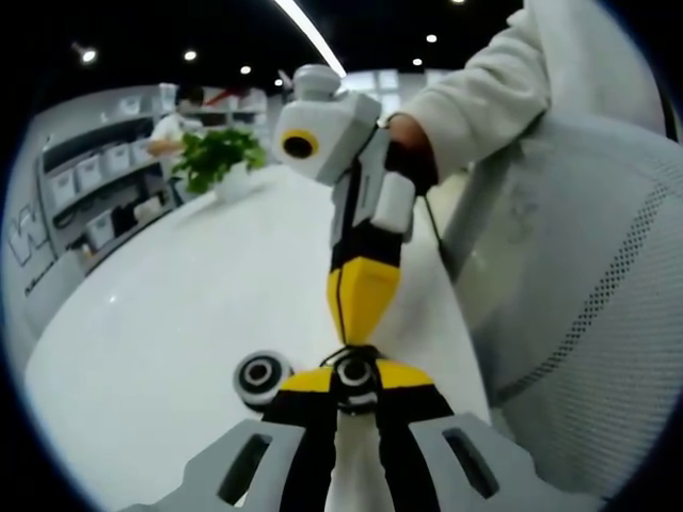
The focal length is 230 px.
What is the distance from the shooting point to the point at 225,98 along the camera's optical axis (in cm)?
239.2

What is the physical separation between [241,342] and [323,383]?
120mm

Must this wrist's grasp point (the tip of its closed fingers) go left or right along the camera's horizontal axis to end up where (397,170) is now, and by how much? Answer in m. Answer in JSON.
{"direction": "right", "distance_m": 0.025}

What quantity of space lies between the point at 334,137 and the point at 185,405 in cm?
23.1

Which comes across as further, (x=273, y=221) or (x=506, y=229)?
(x=273, y=221)

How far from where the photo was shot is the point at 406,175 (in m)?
0.130

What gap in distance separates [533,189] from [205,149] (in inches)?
32.39

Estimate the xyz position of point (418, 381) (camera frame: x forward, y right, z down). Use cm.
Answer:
(8.3, 2.9, 5.0)

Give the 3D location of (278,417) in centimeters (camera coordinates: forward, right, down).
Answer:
(6.3, -2.5, 5.4)

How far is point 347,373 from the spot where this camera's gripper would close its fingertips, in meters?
0.010

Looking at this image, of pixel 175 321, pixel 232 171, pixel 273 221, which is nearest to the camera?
pixel 175 321

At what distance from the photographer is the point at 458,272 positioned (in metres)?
0.234

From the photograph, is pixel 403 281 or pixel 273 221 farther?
pixel 273 221

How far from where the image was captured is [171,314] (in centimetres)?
21.6

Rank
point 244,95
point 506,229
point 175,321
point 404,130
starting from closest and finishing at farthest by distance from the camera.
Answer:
point 404,130 < point 506,229 < point 175,321 < point 244,95

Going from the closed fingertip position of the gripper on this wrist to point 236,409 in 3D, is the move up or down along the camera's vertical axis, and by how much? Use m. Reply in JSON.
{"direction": "down", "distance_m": 0.044}

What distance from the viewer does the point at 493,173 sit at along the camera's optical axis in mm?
199

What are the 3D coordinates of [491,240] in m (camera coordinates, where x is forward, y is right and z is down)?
(0.198, 0.144, -0.022)

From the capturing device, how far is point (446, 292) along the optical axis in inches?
7.74

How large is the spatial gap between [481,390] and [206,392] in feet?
0.653

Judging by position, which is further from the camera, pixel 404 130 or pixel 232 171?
pixel 232 171

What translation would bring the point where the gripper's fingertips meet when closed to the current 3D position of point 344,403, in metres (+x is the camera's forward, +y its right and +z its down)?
(-0.007, -0.006, 0.020)

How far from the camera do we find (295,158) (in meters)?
0.154

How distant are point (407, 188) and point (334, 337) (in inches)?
4.81

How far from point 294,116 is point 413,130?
0.314 feet

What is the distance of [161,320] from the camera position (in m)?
0.207

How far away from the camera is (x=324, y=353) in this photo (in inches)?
6.29
